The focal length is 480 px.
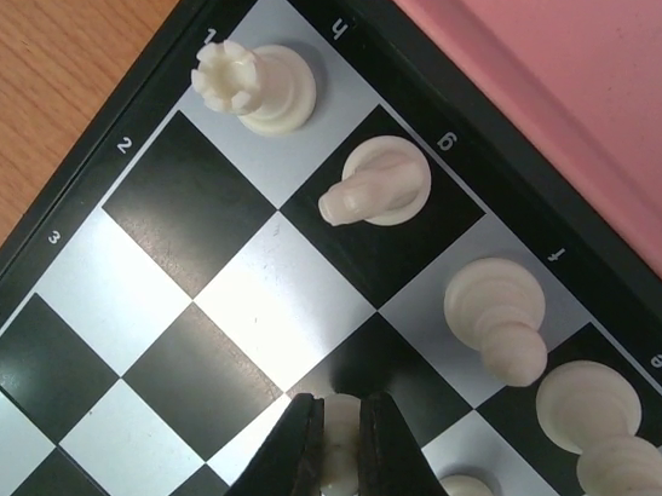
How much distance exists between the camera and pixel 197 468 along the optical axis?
0.125 meters

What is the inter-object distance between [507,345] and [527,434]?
4.8 centimetres

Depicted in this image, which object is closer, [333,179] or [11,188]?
[333,179]

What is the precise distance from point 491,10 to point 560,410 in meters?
0.085

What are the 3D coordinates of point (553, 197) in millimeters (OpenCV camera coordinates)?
(45, -10, 94)

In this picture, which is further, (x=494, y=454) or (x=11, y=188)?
(x=11, y=188)

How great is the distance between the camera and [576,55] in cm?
10.0

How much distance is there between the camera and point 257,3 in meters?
0.098

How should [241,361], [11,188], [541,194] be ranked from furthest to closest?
1. [11,188]
2. [241,361]
3. [541,194]

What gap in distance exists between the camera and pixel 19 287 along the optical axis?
0.125 m

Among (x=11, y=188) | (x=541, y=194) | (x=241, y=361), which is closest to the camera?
(x=541, y=194)

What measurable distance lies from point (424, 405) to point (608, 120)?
0.247 feet

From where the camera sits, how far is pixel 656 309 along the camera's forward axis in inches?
3.72

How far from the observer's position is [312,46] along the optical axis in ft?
0.319

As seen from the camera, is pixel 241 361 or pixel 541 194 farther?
pixel 241 361

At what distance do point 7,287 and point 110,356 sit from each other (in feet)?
0.110

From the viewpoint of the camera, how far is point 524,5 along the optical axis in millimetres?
100

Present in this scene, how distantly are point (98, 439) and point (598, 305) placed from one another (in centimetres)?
13.0

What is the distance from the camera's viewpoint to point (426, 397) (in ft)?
0.354

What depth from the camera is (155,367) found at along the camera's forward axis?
121 millimetres

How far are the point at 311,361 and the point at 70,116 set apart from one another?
93 mm

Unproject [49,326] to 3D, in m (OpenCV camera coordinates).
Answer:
(-0.075, 0.021, 0.126)

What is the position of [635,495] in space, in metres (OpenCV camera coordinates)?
(0.044, 0.035, 0.066)
